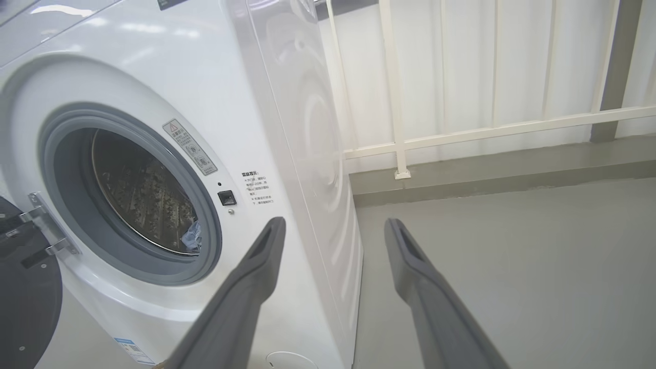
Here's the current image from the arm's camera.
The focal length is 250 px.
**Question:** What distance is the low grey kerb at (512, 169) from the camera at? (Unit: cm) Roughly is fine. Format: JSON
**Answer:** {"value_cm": 107}

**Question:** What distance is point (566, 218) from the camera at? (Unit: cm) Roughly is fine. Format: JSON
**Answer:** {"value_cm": 83}

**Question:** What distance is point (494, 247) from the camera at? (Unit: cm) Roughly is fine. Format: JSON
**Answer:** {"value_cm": 79}

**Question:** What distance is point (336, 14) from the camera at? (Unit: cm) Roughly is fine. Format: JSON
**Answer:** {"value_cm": 105}

